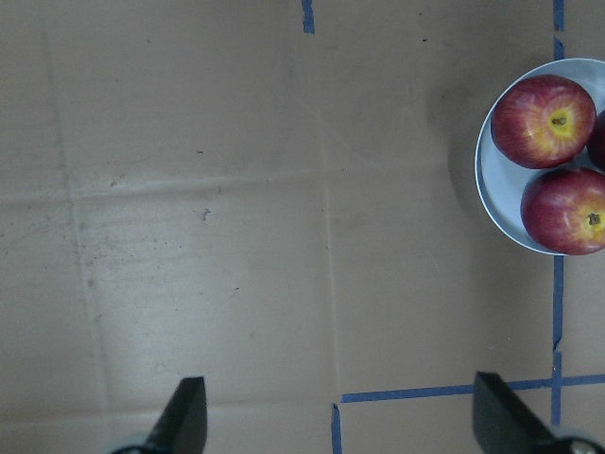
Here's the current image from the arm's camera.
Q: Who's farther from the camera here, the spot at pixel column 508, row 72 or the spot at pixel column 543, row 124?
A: That's the spot at pixel column 508, row 72.
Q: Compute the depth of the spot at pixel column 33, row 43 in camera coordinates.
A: It's roughly 40.9 cm from the lens.
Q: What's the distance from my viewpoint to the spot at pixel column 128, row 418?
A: Roughly 46.5 cm from the viewpoint.
